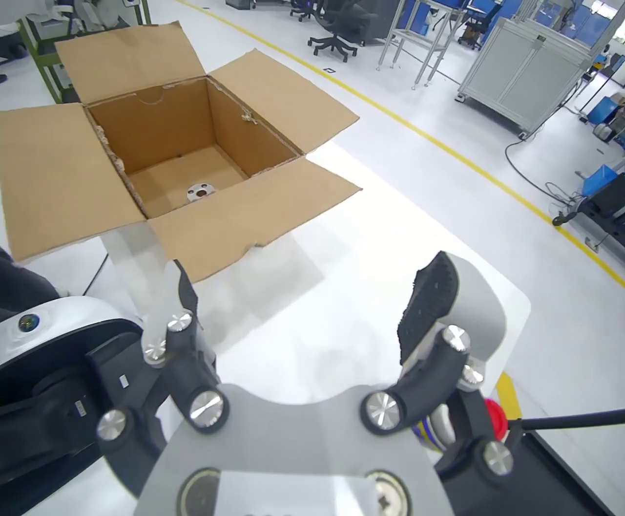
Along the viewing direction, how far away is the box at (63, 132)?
30.8 cm.
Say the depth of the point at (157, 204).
About 46.6 cm from the camera.
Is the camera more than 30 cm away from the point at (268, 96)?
yes
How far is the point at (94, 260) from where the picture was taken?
108.3 cm from the camera.
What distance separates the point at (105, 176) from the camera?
It's about 28.3 cm away.
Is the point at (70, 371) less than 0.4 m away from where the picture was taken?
no
